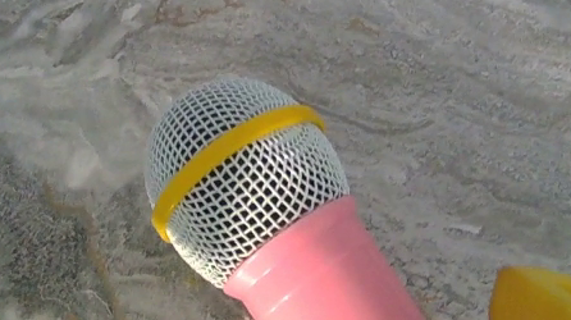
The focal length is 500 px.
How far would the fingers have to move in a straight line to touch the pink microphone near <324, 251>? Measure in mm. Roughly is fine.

Distance is 26 millimeters.

